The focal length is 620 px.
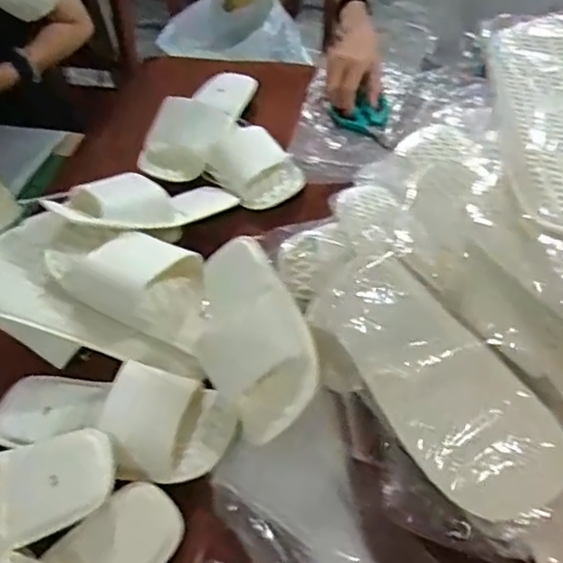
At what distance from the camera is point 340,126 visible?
895mm

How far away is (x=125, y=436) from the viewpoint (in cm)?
56.8

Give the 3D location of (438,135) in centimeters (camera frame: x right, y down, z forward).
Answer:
(17.0, -15.8, 66.1)

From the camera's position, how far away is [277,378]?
0.568m

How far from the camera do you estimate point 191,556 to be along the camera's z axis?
0.538 m

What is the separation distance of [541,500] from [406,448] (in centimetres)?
10.1

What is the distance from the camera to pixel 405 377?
490mm

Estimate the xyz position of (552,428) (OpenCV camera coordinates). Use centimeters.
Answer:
(19.3, 10.5, 44.0)

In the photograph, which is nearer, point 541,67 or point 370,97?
point 541,67

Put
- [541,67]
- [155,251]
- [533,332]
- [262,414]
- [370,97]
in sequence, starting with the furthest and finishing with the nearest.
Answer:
[370,97] → [155,251] → [262,414] → [541,67] → [533,332]

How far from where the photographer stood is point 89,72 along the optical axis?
5.100ft

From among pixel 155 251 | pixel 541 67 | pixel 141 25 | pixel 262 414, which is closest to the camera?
pixel 541 67

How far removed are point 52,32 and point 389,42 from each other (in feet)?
2.013

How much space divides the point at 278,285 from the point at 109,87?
1.219 meters

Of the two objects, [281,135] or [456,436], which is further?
[281,135]

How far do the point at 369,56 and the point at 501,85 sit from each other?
0.402m

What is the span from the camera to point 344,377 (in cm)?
54.3

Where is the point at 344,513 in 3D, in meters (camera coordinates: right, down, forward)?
(0.054, 0.196, 0.534)

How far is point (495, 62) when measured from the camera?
53.5cm

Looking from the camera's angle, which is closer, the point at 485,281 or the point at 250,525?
the point at 485,281

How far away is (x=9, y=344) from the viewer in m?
0.674

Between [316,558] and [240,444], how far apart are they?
0.117 m

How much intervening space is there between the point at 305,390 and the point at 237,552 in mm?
146
